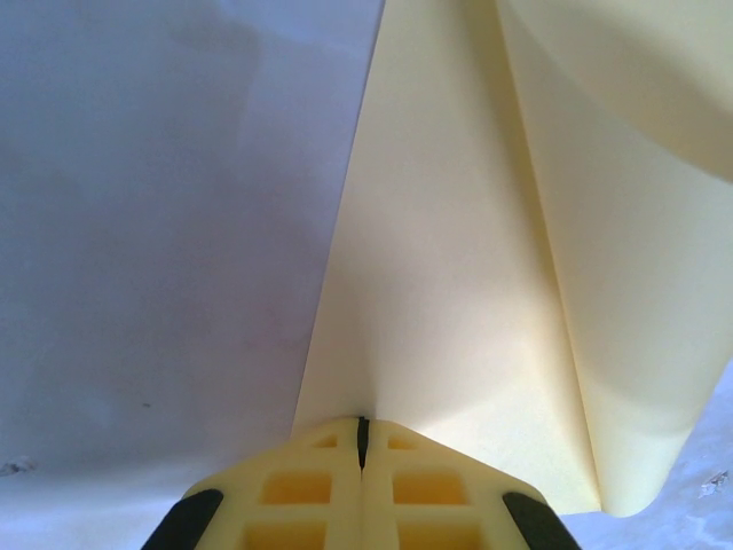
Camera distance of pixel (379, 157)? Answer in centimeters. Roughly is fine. 7 cm.
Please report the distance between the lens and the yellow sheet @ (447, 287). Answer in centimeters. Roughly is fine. 8 cm.
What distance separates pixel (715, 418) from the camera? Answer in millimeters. 141 mm.
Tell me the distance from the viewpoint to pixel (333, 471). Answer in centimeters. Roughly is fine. 7 cm.
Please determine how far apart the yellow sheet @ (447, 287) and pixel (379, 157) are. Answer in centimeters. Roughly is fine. 3 cm.
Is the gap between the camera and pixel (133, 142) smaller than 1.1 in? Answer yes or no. No.
